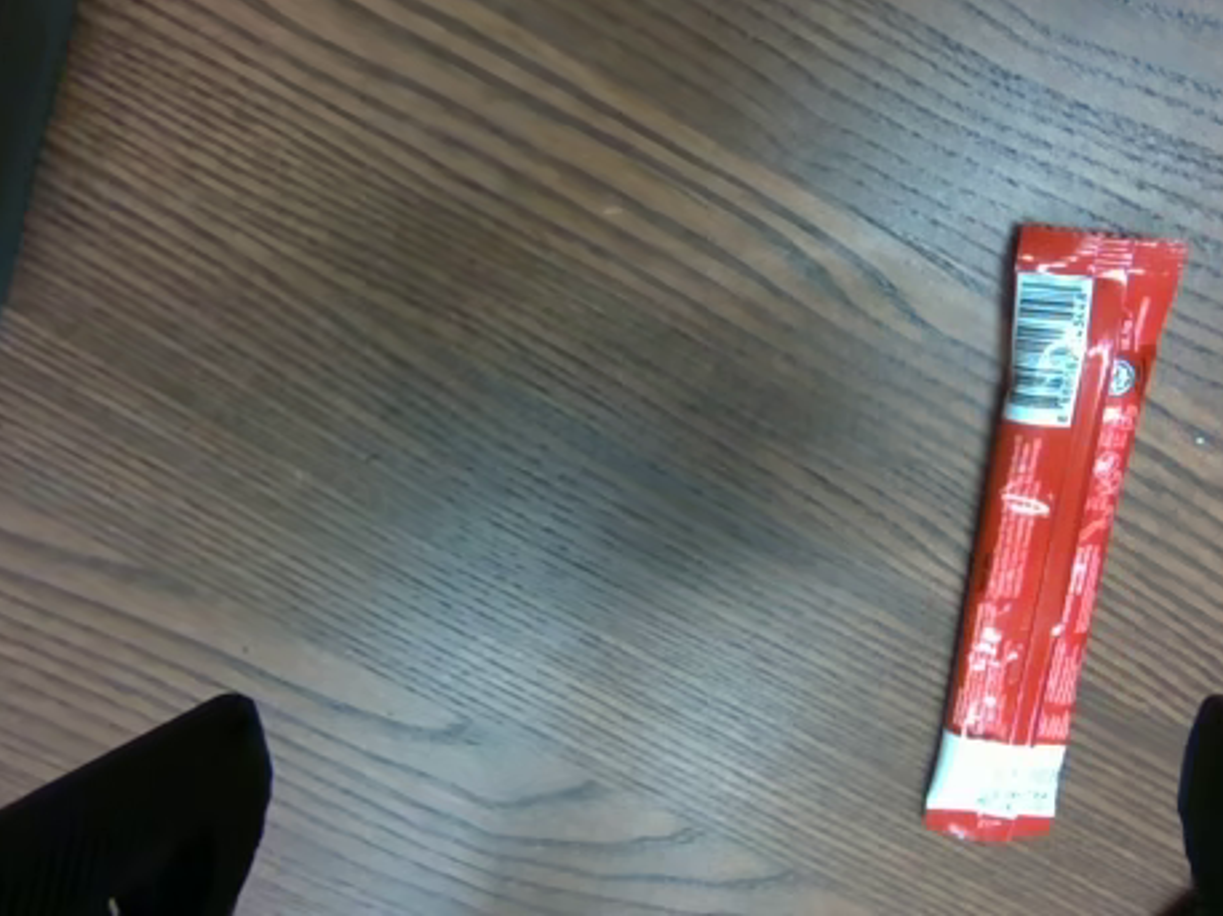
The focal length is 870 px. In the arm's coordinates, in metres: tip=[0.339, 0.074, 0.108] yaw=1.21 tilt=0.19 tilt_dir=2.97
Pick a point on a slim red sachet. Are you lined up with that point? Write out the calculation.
Slim red sachet: pixel (1096, 279)
Where the gripper would land: (726, 447)
Offset right in the image ≈ 0.079 m
Offset up in the image ≈ 0.042 m
Image right, in the arm's axes = (cos(yaw), sin(yaw)) = (cos(1.21), sin(1.21)) = (0.353, 0.936)
Image up, in the arm's axes = (-sin(yaw), cos(yaw)) = (-0.936, 0.353)
Move = offset right × image right + offset up × image up = 0.079 × (0.353, 0.936) + 0.042 × (-0.936, 0.353) = (-0.011, 0.089) m
Goal = tip + move = (0.339, 0.074) + (-0.011, 0.089) = (0.328, 0.163) m
Length of the move = √((-0.011)² + 0.089²) = 0.090 m
Lined up (within 0.02 m)? 0.090 ≥ 0.02, so no
